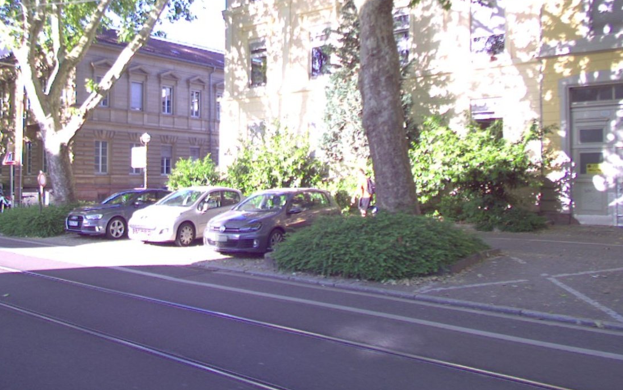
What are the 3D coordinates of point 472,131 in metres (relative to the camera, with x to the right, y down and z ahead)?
(5.70, -2.27, 21.62)

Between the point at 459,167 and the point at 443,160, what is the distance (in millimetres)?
516

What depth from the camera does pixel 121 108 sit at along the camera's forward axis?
36.6 m

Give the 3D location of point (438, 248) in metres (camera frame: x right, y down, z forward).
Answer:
(2.21, 0.91, 10.65)

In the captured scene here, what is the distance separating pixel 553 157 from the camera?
19.4 metres

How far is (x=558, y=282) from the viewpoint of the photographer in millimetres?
9886

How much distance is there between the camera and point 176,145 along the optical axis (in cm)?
4039

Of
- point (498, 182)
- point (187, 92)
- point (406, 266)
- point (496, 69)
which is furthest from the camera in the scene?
point (187, 92)

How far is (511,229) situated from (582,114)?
4832 mm

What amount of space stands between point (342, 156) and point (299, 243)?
9.34 meters

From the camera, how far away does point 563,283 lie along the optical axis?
985 cm

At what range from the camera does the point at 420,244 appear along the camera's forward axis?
1042 centimetres

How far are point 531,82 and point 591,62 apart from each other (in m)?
1.95

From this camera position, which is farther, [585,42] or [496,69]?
[496,69]

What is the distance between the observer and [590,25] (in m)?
18.9

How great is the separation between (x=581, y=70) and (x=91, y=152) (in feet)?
90.0

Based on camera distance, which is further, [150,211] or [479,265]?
[150,211]

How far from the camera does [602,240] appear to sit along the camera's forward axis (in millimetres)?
15380

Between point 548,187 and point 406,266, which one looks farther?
point 548,187

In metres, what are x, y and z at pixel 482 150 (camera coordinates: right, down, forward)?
(5.00, -1.30, 17.87)

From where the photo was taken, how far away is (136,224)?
546 inches

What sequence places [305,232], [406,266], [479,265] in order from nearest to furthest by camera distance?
1. [406,266]
2. [479,265]
3. [305,232]

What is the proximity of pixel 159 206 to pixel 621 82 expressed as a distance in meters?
14.2
